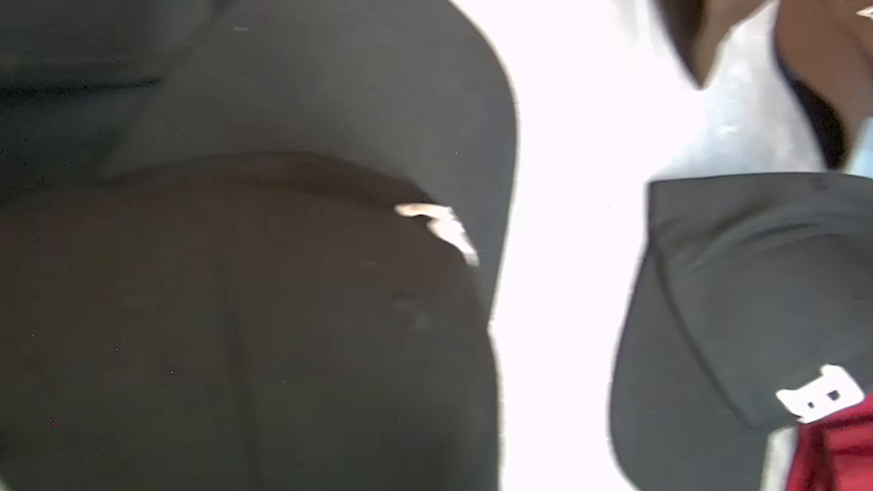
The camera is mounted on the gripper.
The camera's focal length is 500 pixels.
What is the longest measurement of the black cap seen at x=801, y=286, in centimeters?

About 20.5cm.

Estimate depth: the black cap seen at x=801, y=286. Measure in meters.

About 0.279m.

